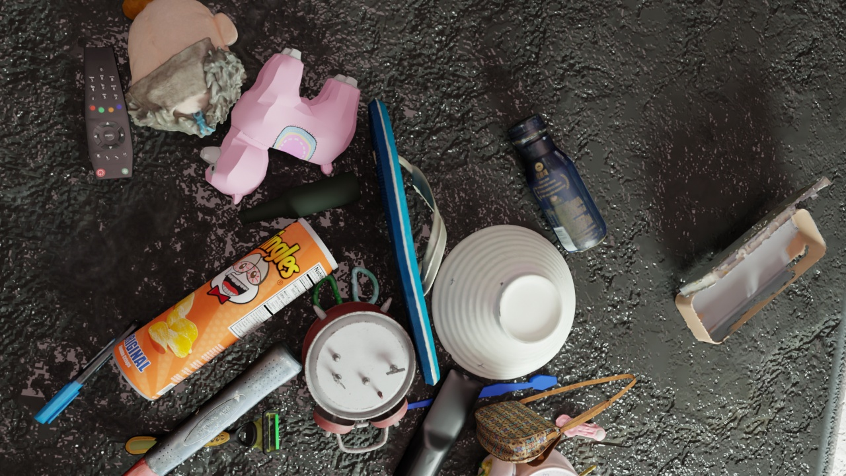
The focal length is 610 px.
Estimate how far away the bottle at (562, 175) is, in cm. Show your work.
Edge pixels: (522, 120), (590, 248)
Physical span across the view ≈ 16.2 cm
Span in the image = √((590 - 522)² + (248 - 120)²) = 145 px
Depth = focal length × physical span / span in the image = 610 × 16.2 / 145 = 68.2 cm
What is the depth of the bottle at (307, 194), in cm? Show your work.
Edge pixels: (239, 218), (359, 184)
Physical span across the view ≈ 12.7 cm
Span in the image = √((359 - 239)² + (218 - 184)²) = 125 px
Depth = focal length × physical span / span in the image = 610 × 12.7 / 125 = 62.0 cm
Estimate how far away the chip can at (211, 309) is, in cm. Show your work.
Edge pixels: (125, 380), (321, 240)
Physical span across the view ≈ 23.3 cm
Span in the image = √((321 - 125)² + (380 - 240)²) = 241 px
Depth = focal length × physical span / span in the image = 610 × 23.3 / 241 = 59.0 cm
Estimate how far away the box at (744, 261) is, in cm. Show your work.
Edge pixels: (677, 309), (830, 182)
Physical span across the view ≈ 24.2 cm
Span in the image = √((830 - 677)² + (309 - 182)²) = 199 px
Depth = focal length × physical span / span in the image = 610 × 24.2 / 199 = 74.2 cm
